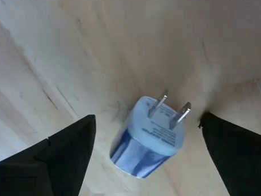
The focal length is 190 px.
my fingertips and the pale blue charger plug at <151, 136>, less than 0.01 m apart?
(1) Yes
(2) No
(2) No
